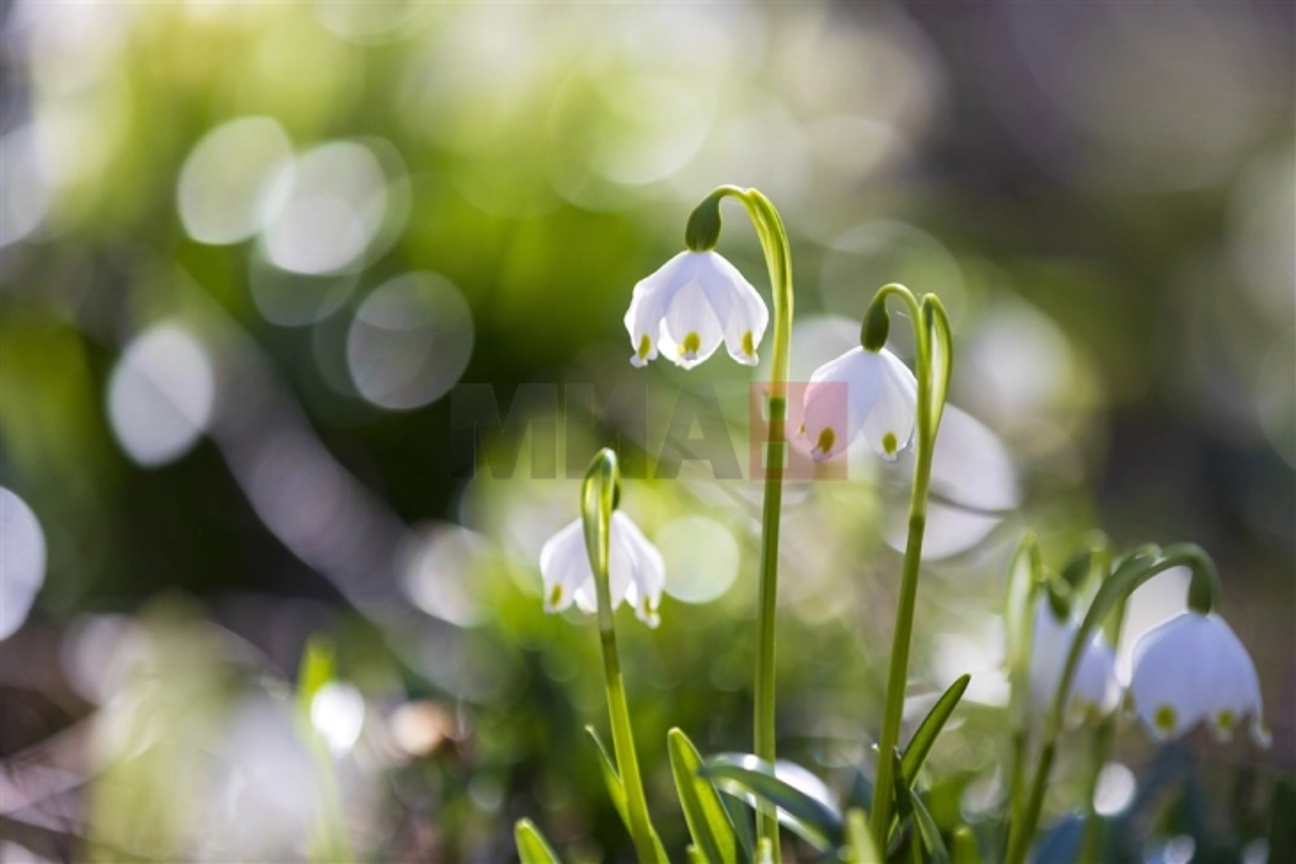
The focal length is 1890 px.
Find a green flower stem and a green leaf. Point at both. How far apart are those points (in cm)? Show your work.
Green flower stem: pixel (776, 458), depth: about 30.5 cm
Green leaf: pixel (778, 795), depth: about 30.2 cm
Gap across the image: about 5.4 cm
Depth gap = 30.5 - 30.2 = 0.3 cm
Total distance = sqrt(gap across the image^2 + depth gap^2) = sqrt(5.4^2 + 0.3^2) = 5.4 cm
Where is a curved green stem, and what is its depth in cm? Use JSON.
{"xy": [918, 524], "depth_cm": 30.1}
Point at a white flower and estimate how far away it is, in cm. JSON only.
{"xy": [695, 313], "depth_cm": 31.3}
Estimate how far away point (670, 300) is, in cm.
31.1
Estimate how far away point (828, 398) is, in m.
0.307
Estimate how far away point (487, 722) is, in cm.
46.4
